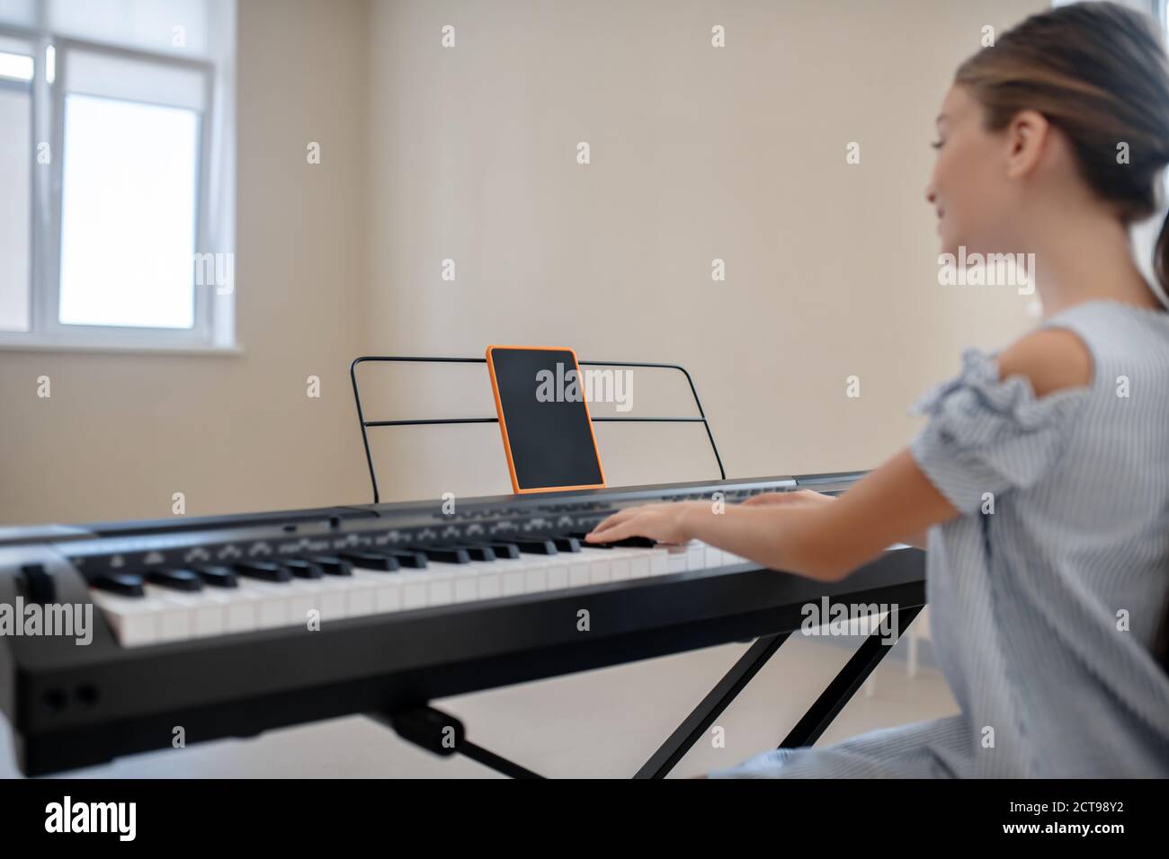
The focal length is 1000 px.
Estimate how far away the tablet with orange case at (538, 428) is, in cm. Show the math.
Edge pixels: (529, 346), (559, 492)
Actual span ≈ 23.8 cm
Apparent span = √((559 - 529)² + (492 - 346)²) = 149 px
Distance from the camera = focal length × actual span / apparent span = 1000 × 23.8 / 149 = 159.7 cm
